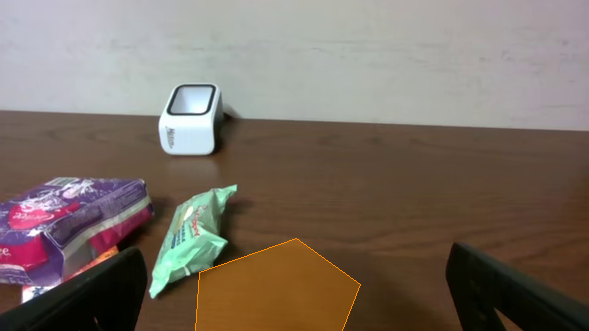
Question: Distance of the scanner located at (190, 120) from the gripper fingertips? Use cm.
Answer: 40.4

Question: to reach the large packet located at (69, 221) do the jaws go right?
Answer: No.

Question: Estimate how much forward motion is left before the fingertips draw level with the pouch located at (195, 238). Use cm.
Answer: 14.1

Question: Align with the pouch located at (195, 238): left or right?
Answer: left

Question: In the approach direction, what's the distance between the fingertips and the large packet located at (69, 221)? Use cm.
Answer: 13.5

